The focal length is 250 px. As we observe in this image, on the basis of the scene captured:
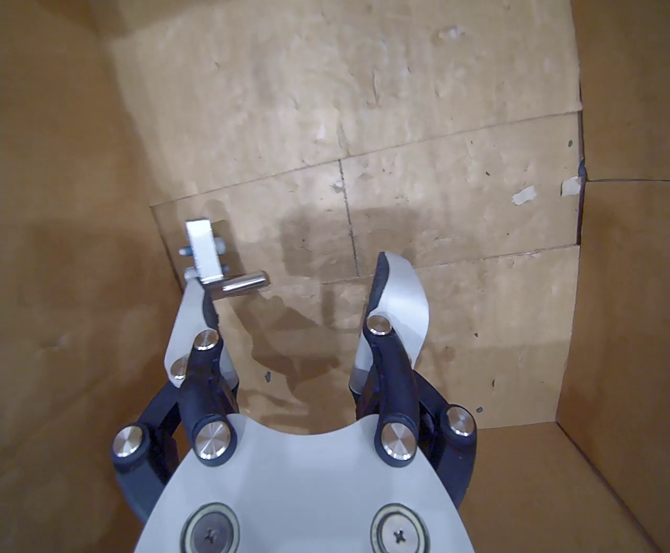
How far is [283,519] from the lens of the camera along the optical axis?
0.063 m

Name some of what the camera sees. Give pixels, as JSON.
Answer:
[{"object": "pin", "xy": [246, 283]}, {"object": "box floor", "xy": [445, 209]}]

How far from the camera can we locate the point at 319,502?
6.5cm
